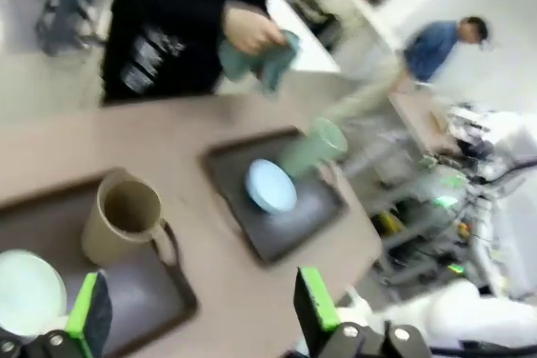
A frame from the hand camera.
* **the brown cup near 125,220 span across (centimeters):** 8.1
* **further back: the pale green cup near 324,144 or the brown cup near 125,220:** pale green cup
